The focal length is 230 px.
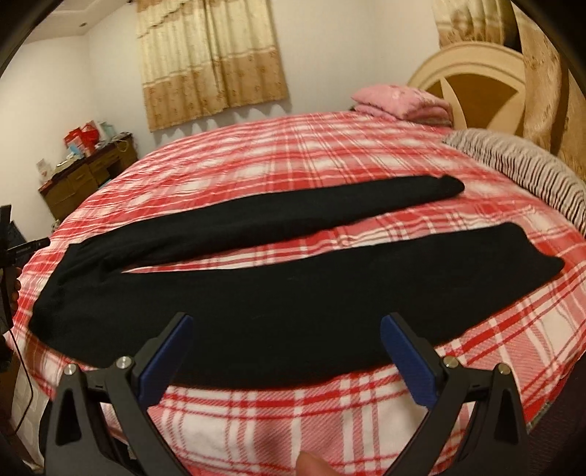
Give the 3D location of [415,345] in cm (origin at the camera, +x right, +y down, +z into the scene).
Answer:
(5.5, 4.0, 7.8)

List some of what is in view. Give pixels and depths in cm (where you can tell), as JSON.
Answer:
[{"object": "round headboard", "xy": [476, 73]}, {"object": "bed", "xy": [311, 154], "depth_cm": 53.8}, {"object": "striped pillow", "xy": [520, 168]}, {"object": "folded pink blanket", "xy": [399, 103], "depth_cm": 82.3}]

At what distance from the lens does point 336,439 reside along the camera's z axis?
10.3cm

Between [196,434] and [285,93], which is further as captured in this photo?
[285,93]

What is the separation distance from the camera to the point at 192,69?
1.543 meters

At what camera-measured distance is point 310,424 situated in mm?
118

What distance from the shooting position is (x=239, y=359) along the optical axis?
166mm

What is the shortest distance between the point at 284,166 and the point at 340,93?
6.443 feet

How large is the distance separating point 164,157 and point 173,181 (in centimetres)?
49.8

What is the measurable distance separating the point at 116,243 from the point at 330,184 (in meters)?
0.410

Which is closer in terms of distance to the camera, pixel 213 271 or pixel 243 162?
pixel 213 271

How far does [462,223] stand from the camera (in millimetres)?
227

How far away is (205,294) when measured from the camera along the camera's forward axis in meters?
0.220

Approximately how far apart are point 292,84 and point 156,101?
1450mm

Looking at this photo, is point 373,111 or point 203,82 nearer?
point 373,111

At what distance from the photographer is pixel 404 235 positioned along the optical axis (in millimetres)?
234

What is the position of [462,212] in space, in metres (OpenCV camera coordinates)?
(0.254, -0.054, 0.247)

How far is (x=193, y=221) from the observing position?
1.110ft
